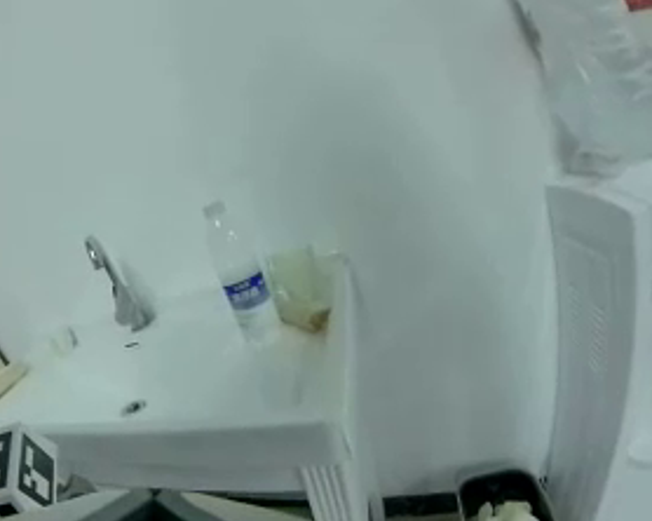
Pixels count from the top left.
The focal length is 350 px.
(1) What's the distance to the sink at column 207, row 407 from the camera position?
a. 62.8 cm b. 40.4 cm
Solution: b
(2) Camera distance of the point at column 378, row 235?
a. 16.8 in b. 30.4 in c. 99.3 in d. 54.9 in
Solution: b
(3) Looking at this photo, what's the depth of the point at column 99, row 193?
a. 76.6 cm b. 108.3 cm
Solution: a
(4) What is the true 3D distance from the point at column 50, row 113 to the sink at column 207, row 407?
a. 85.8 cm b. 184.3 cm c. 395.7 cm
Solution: a
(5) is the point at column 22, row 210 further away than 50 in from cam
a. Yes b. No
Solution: b
